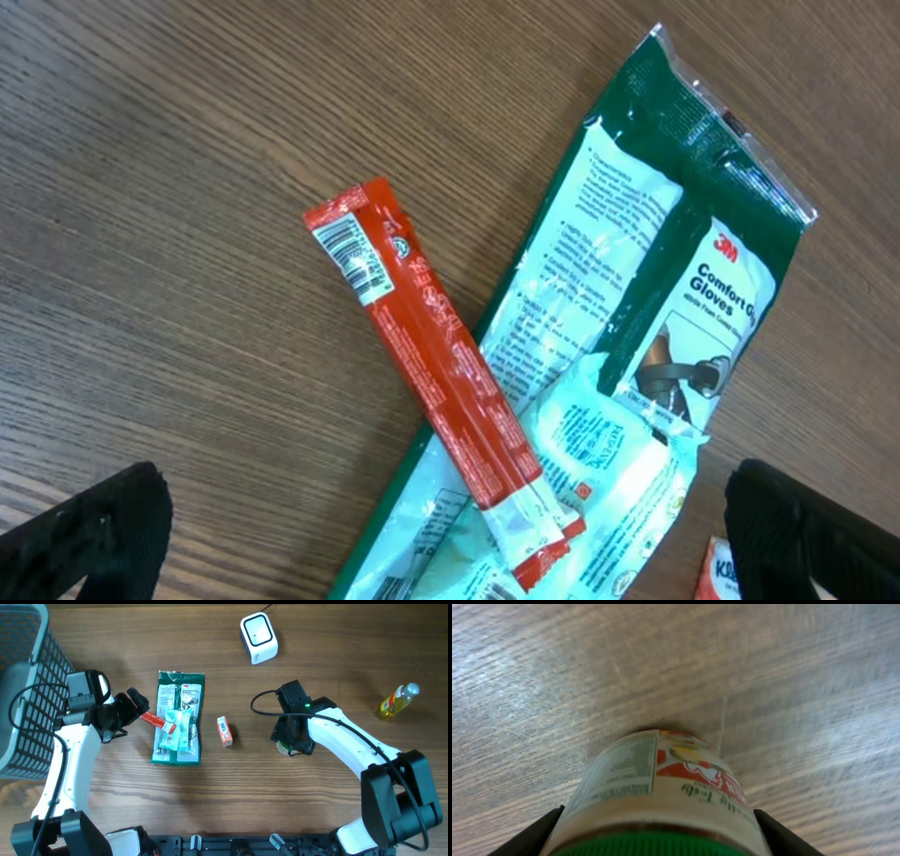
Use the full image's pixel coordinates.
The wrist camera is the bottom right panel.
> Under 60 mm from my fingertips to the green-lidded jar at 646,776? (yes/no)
yes
